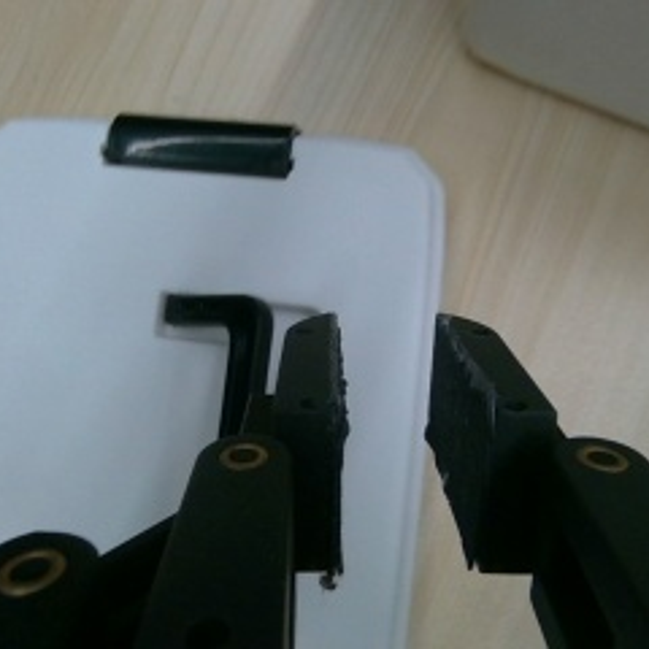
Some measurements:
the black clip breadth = 19 mm
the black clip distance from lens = 209 mm
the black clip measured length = 67 mm
